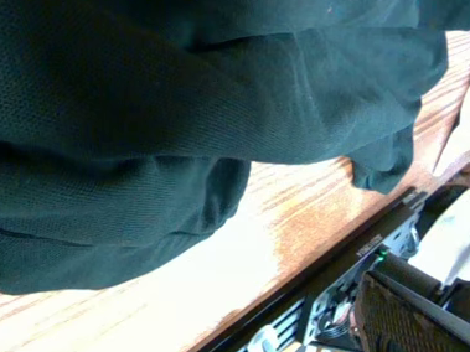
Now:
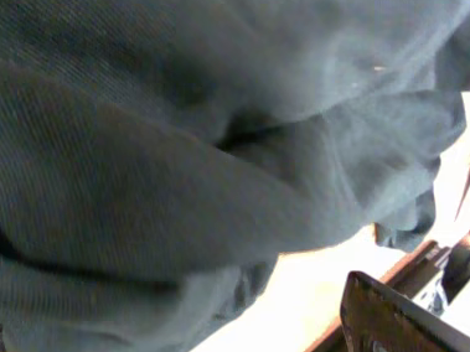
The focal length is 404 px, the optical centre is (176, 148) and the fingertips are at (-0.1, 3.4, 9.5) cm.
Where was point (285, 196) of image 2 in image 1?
[237, 96]
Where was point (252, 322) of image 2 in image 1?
[221, 244]
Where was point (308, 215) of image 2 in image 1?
[260, 114]
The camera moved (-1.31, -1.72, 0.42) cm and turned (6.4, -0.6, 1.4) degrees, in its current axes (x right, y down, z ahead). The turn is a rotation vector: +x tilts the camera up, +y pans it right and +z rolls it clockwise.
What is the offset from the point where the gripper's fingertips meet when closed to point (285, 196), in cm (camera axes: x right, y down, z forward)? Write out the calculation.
Same point in image 1: (237, 96)
Lens distortion: small
Without the rotation = (237, 96) rotated by (-6.4, 0.6, -1.4) degrees = (240, 140)
Disparity in y = 140 - 196 = -56 px
Pixels from centre = 140 - 148 = -8 px
Depth = (focal length * move down - pixels from centre * move ahead) / disparity = (404 * (-1.72) - (-8) * 0.42) / (-56) = (-694.88 - (-3.36)) / (-56) = -691.52 / (-56) = 12.3 cm
Right of the camera = (x - centre x) * depth / focal length = (285 - 176) * 12.3 / 404 = 3.3 cm
Down from the camera = (y - centre y) * depth / focal length = (196 - 148) * 12.3 / 404 = 1.5 cm
Offset = (right, down, depth) - fingertips = (3.3, 1.5, 12.3) - (-0.1, 3.4, 9.5) = (3.4, -1.9, 2.8) cm
Between the fingers? no
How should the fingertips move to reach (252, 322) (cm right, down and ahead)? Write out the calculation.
Same point in image 1: (221, 244)
Lens distortion: small
Without the rotation = (221, 244) rotated by (-6.4, 0.6, -1.4) degrees = (230, 292)
Disparity in y = 292 - 322 = -30 px
Pixels from centre = 292 - 148 = 144 px
Depth = (focal length * move down - pixels from centre * move ahead) / disparity = (404 * (-1.72) - 144 * 0.42) / (-30) = (-694.88 - 60.48) / (-30) = -755.36 / (-30) = 25.2 cm
Right of the camera ~ 4.8 cm
Down from the camera ~ 11.0 cm
Offset = (right, down, depth) - fingertips = (4.8, 11.0, 25.2) - (-0.1, 3.4, 9.5) = (4.9, 7.6, 15.7) cm
Between the fingers? no
